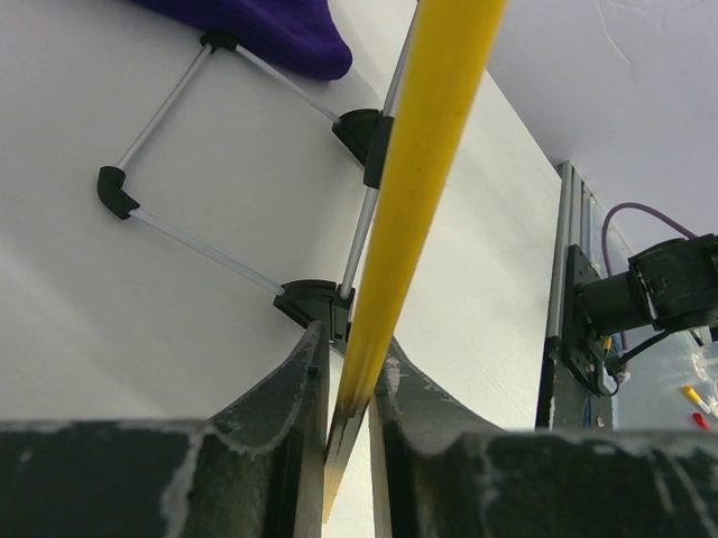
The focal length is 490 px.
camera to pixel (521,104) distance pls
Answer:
About 29.3 in.
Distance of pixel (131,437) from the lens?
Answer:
About 1.3 in.
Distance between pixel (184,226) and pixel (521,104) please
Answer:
About 25.4 in.
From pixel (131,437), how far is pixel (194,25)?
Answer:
About 12.8 in.
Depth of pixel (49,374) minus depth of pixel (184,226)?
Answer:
About -2.5 in.
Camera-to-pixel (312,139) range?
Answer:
About 13.4 in.
